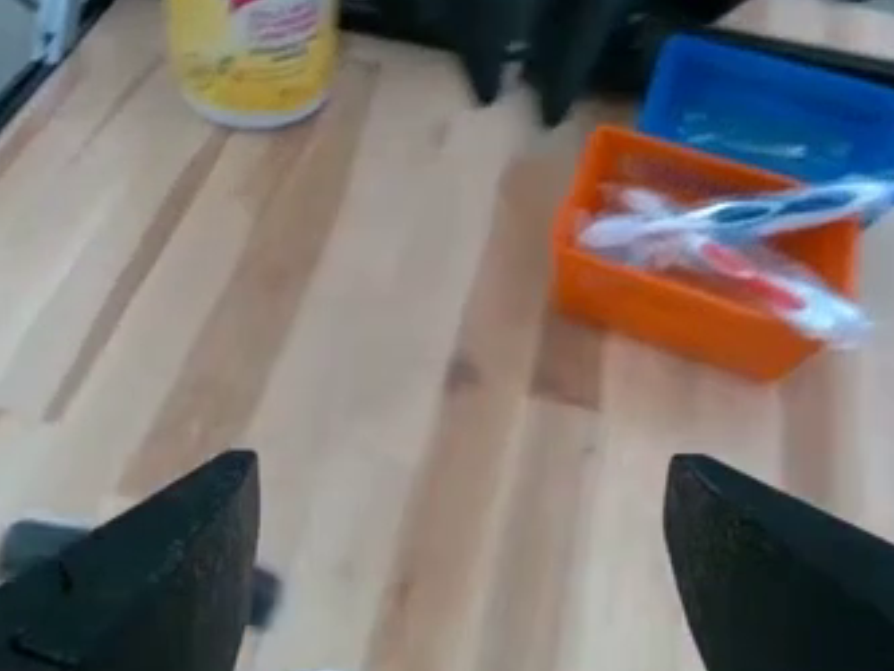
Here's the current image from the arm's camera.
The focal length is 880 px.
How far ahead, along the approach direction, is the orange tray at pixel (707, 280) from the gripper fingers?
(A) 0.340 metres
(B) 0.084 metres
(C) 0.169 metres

A

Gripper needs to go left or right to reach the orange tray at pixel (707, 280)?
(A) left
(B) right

B

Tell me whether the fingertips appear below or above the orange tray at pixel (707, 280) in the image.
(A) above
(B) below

B

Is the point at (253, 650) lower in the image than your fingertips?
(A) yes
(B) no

A

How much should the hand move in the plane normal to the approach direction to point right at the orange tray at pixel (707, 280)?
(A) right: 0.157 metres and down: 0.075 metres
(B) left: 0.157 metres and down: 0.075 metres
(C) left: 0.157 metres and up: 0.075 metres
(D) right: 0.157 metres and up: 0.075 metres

A

